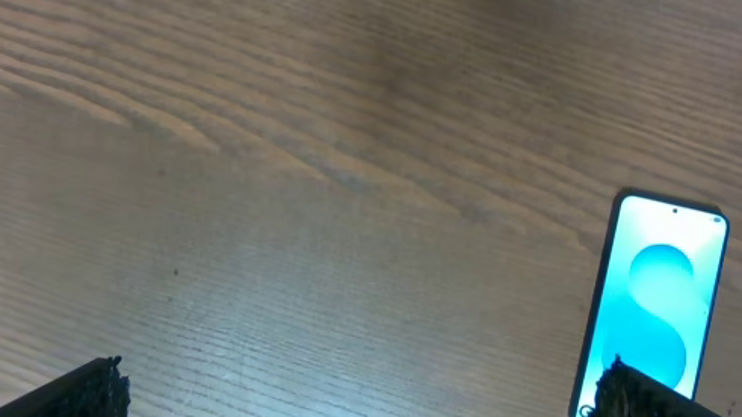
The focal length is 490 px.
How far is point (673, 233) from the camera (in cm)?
31.5
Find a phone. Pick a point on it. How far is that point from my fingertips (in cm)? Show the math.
Where the fingertips would meet: pixel (360, 390), depth: about 9.5 cm
Phone: pixel (658, 277), depth: about 31.5 cm
Ahead = object depth - fingertip depth = 31.5 - 9.5 = 22.0 cm
Right of the fingertips: about 19.0 cm
Down from the fingertips: about 0.5 cm
Total distance = sqrt(ahead^2 + right^2 + down^2) = sqrt(22.0^2 + 19.0^2 + 0.5^2) = 29.1 cm
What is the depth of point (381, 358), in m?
0.32
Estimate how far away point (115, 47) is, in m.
0.31
